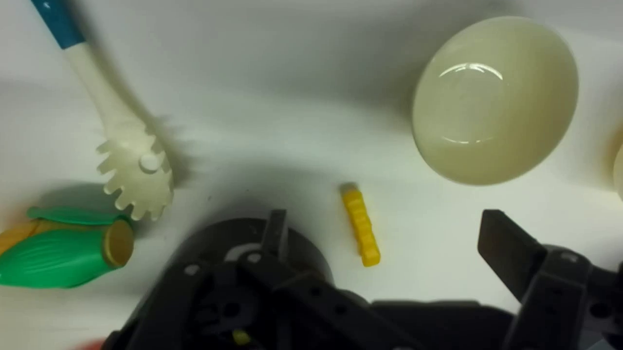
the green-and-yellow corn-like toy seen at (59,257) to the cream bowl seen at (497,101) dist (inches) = 10
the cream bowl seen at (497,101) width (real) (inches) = 3
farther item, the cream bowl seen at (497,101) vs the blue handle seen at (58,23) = cream bowl
